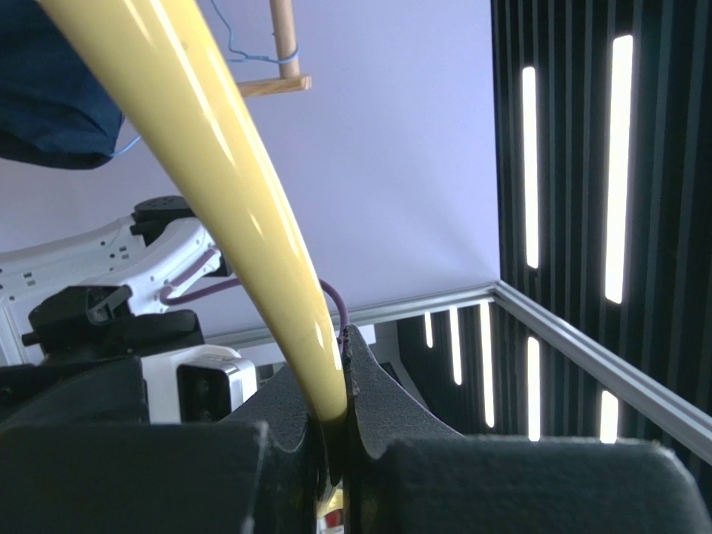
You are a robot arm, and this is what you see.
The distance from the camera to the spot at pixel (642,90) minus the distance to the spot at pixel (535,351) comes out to -1.25 m.
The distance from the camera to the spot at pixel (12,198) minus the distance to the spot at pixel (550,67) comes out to -1.84 m.
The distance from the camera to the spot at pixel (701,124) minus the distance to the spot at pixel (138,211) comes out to 1.20 m.
